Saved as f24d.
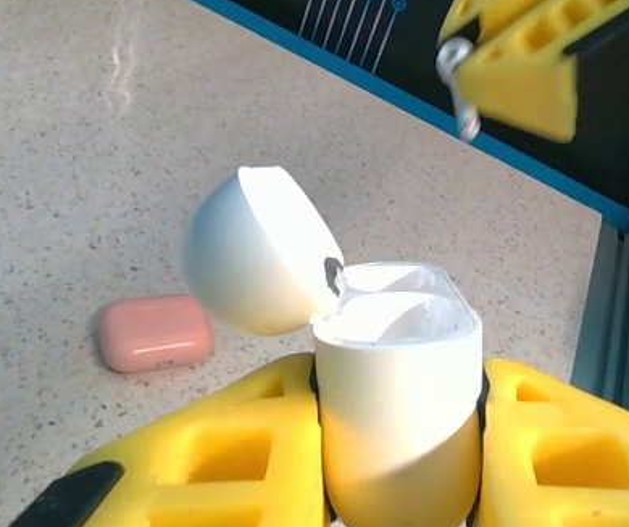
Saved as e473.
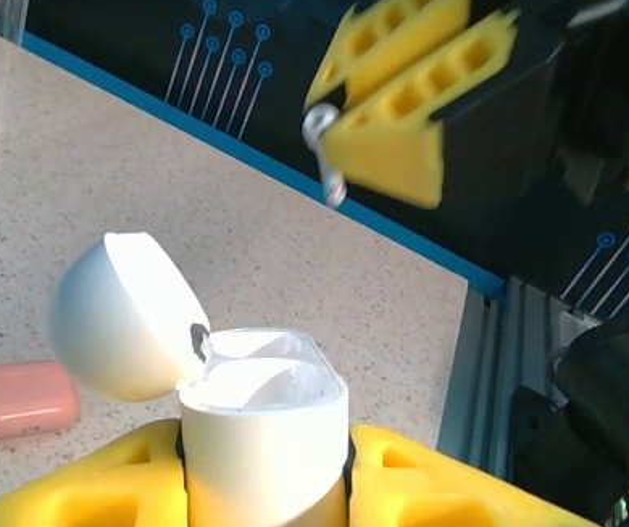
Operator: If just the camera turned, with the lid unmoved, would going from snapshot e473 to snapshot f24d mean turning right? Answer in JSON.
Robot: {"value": "no"}
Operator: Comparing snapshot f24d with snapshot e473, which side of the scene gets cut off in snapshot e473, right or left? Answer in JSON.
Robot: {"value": "left"}
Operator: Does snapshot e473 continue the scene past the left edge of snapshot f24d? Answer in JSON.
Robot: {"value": "no"}
